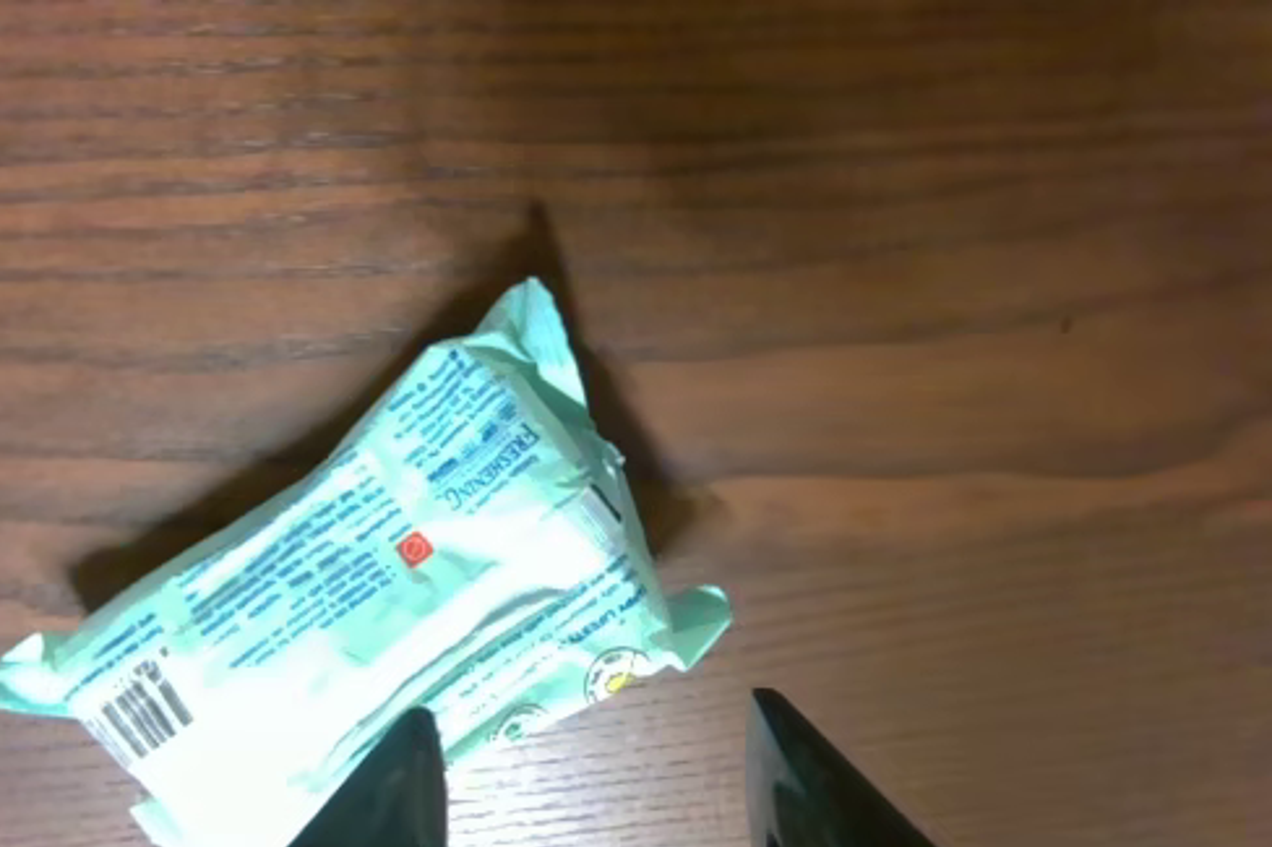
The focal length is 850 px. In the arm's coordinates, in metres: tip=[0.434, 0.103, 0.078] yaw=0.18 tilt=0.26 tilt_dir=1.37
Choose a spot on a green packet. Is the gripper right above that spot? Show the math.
Green packet: at (436, 585)
Where the gripper would land: (542, 611)
Offset right in the image ≈ -0.019 m
Offset up in the image ≈ 0.004 m
Image right, in the arm's axes = (cos(yaw), sin(yaw)) = (cos(0.18), sin(0.18)) = (0.984, 0.179)
Image up, in the arm's axes = (-sin(yaw), cos(yaw)) = (-0.179, 0.984)
Move = offset right × image right + offset up × image up = -0.019 × (0.984, 0.179) + 0.004 × (-0.179, 0.984) = (-0.019, 0.001) m
New position = tip + move = (0.434, 0.103) + (-0.019, 0.001) = (0.415, 0.104) m
Distance to move = √((-0.019)² + 0.001²) = 0.019 m
Lined up (within 0.02 m)? 0.019 < 0.02, so yes
